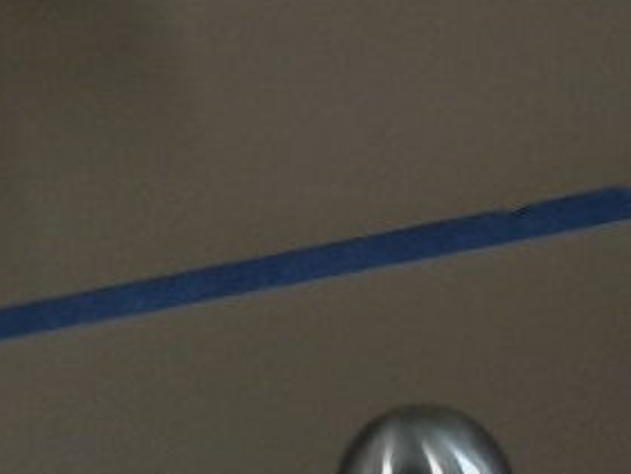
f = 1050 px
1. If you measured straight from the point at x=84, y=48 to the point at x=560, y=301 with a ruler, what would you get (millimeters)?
174 millimeters
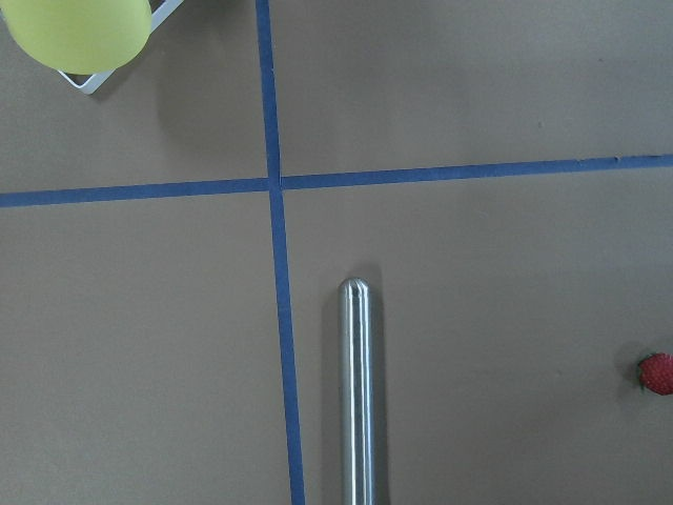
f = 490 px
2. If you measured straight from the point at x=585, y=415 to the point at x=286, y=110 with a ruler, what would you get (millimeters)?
325 millimeters
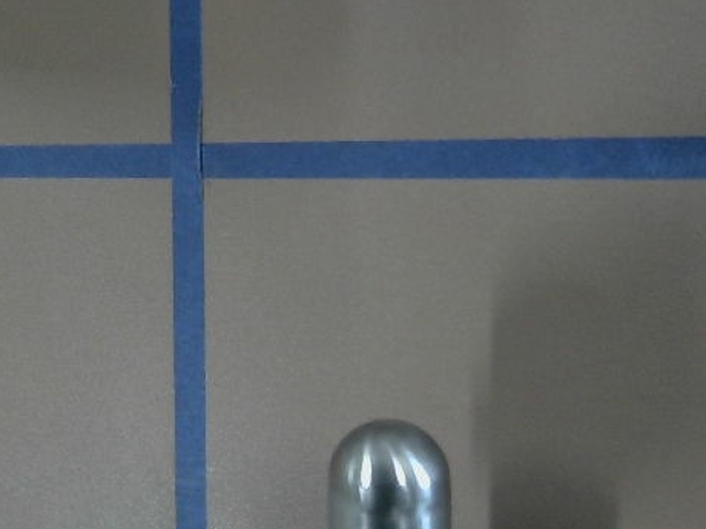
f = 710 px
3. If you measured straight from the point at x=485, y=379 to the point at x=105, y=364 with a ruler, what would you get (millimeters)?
111 millimeters
